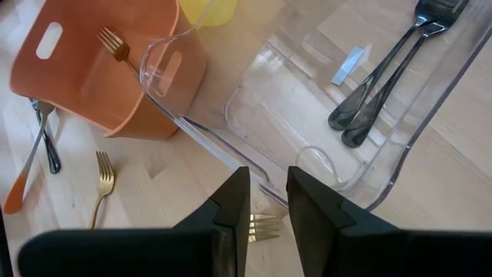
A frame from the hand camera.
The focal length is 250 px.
Q1. Sliding the gold fork @ (106, 173) straight sideways out of the frame, which way is the longer trip, right or left?
A) right
B) left
A1. A)

Q2. If the gold fork @ (106, 173) were moved farther out on its current side of the gripper, which way would it go in the image, right or left?
A) left
B) right
A2. A)

